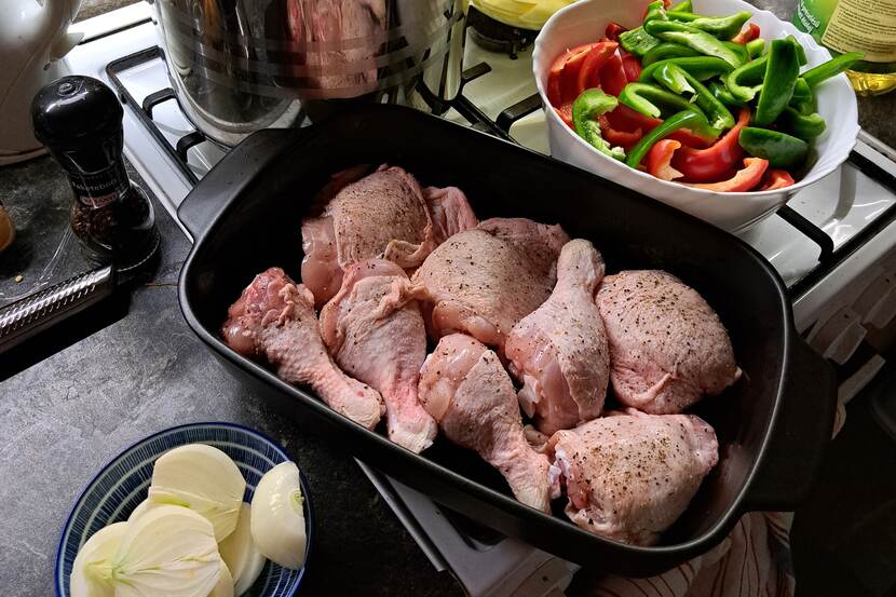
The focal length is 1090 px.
The real-world length of the sliced white onion at [280, 516] comes to approximately 2.2 inches.
The raw chicken piece at [562, 347] measures 2.4 inches across.
Measured across, the blue and white plate comes to 5.1 inches.
From where the picture was taken, the sliced white onion at [280, 516] is about 23.0 inches away.
Measured in 3D, the distance from the pepper grinder at [96, 171] to the sliced white onion at [280, 516] is 10.2 inches.
